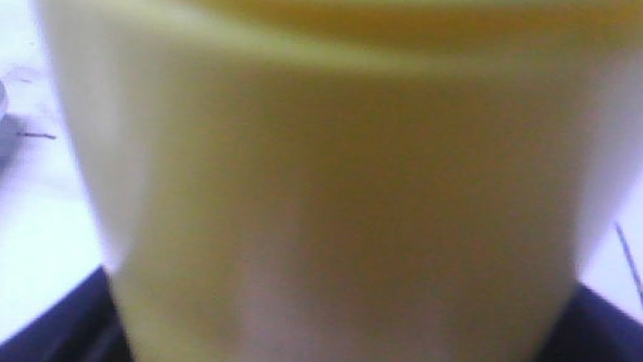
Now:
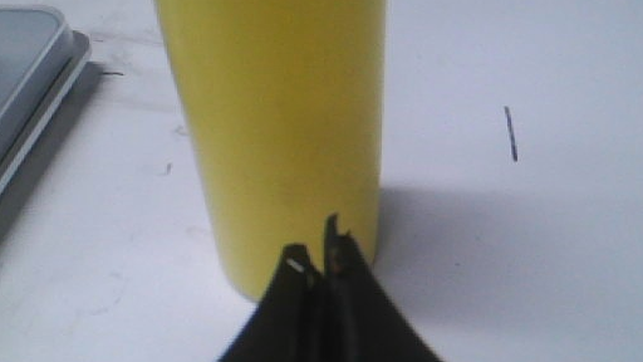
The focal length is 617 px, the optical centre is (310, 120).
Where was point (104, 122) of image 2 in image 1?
[20, 220]
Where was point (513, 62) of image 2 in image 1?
hidden
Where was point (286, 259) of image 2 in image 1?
on the gripper
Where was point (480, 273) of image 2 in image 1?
out of view
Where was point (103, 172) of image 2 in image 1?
[9, 317]
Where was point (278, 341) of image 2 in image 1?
on the gripper
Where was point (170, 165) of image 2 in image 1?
hidden
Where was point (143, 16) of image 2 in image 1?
hidden
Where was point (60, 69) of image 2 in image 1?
out of view
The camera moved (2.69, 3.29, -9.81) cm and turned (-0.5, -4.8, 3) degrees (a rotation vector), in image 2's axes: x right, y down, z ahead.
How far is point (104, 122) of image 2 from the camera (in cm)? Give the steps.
In image 1: (20, 220)
Lens distortion: small
Without the rotation = (20, 220) rotated by (0.5, 4.8, -3) degrees = (86, 224)
Shift in y = 224 − 122 = 102 px
Pixels from centre = 224 − 120 = 104 px
Depth = (focal length × move down − pixels from centre × move ahead) ÷ shift = (617 × 3.29 − 104 × (-9.81)) ÷ 102 = (2029.93 − (-1020.24)) ÷ 102 = 3050.17 ÷ 102 = 29.9 cm
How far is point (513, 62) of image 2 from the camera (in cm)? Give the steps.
In image 1: hidden, so can't triangulate
Depth ≈ 32.7 cm
